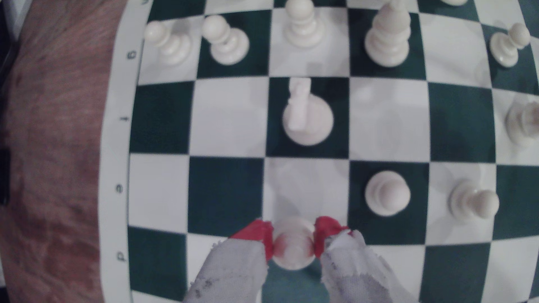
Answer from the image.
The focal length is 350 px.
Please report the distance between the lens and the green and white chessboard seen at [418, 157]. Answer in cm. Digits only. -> 14.4
